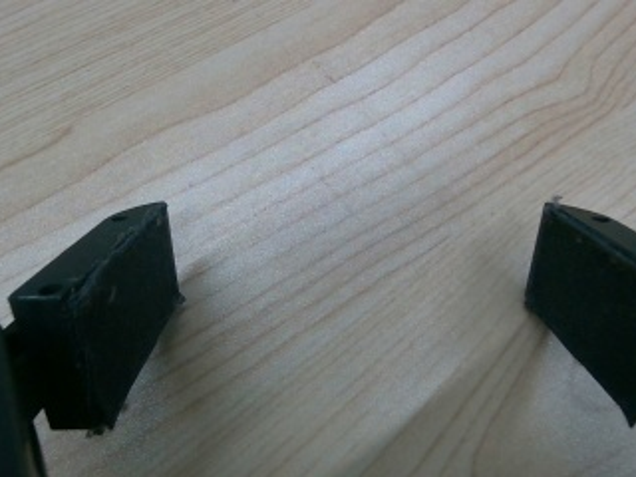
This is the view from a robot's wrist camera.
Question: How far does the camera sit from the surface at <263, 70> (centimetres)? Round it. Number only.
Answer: 13

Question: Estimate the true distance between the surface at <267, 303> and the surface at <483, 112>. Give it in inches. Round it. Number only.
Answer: 3

